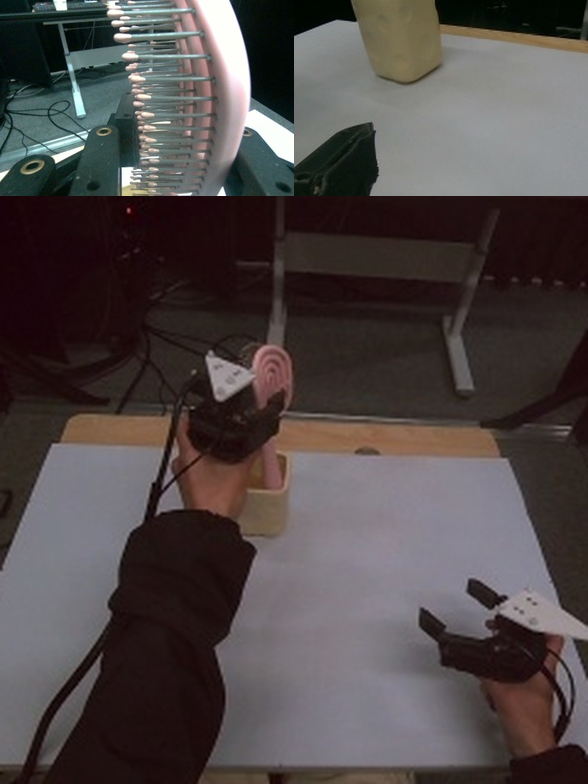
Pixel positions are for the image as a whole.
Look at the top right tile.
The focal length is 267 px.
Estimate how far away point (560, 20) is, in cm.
165.5
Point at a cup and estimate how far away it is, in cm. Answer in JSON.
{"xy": [399, 28], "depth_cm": 30.9}
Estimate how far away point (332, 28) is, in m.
0.60
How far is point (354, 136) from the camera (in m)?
0.08
